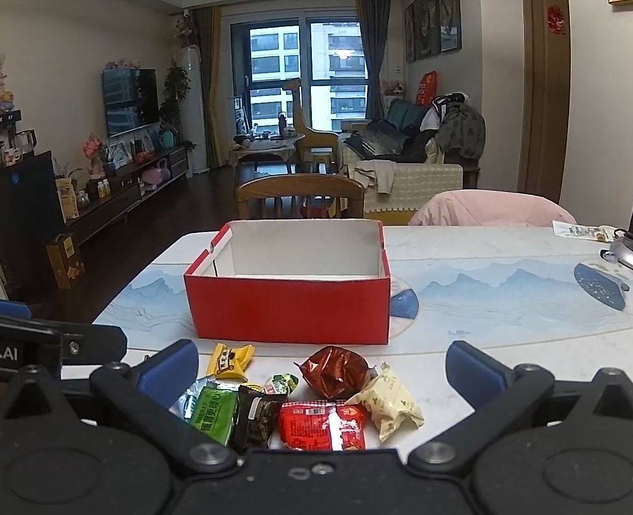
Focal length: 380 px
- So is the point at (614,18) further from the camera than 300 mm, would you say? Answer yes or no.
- Yes
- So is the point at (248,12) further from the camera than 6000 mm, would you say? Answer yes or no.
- No
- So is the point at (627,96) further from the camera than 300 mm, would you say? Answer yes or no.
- Yes
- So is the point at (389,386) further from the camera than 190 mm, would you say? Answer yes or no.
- Yes
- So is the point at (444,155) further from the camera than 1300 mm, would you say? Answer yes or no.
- Yes
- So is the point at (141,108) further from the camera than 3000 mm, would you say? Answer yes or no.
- Yes
